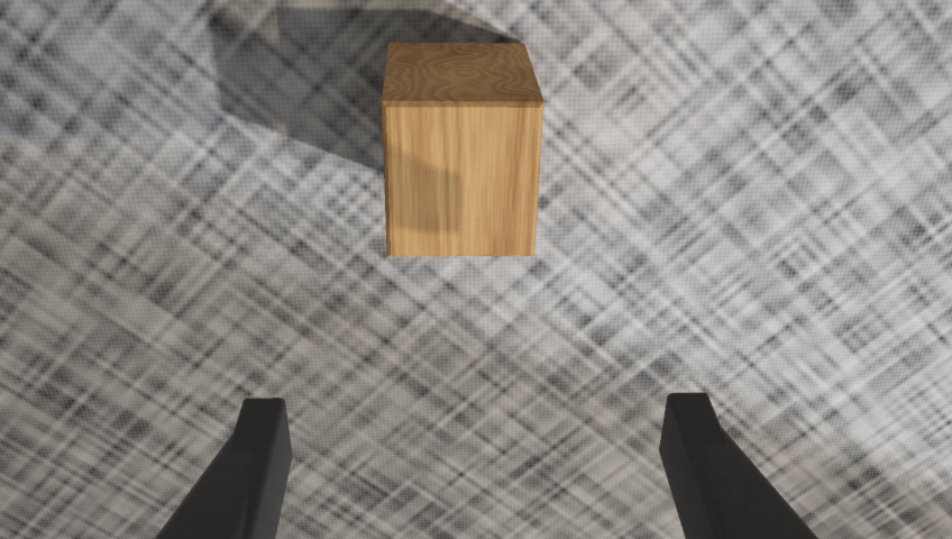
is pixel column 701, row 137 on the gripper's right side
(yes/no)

Yes.

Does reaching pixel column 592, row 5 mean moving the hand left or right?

Right.

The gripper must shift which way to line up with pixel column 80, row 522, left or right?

Left.

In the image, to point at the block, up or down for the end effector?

Up.

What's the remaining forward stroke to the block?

~2.5 in.

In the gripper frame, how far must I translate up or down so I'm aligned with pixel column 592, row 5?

1.5 in up.

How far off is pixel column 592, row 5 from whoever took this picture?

~8.6 in.

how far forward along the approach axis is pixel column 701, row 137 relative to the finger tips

~4.3 in.

